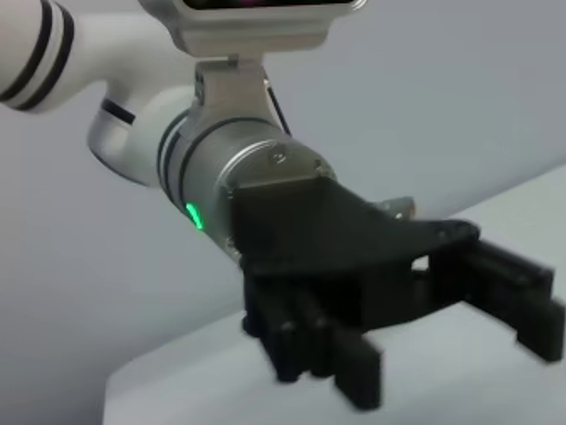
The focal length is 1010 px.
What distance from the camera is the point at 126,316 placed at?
866 mm

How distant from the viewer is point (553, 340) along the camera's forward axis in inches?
13.52

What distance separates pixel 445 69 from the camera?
85.5 cm

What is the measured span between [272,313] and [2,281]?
0.547m

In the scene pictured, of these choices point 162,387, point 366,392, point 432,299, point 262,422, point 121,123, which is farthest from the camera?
point 162,387

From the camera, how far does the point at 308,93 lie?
84.7 centimetres

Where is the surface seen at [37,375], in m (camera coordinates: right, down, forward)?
(-0.201, 0.135, 0.864)

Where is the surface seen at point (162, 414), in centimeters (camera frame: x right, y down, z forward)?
(-8.1, 13.6, 69.3)

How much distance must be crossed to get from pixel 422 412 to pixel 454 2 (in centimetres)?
42.3

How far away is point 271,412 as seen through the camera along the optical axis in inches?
24.40

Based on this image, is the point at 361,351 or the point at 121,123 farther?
the point at 121,123

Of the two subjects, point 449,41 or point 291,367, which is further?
point 449,41

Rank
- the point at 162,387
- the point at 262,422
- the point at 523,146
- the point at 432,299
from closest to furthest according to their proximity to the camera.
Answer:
the point at 432,299, the point at 262,422, the point at 162,387, the point at 523,146

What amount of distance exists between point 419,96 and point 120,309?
0.308m

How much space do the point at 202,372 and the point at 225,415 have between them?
103 mm

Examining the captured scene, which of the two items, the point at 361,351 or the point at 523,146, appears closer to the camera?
the point at 361,351

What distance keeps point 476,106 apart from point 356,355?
580 millimetres

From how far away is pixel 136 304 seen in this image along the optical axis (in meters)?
0.865

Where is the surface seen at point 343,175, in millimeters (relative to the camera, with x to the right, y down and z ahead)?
(51, -32, 866)

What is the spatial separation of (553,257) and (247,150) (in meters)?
0.320

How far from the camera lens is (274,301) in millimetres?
348

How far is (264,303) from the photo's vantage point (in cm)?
34.8

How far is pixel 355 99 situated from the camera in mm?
853
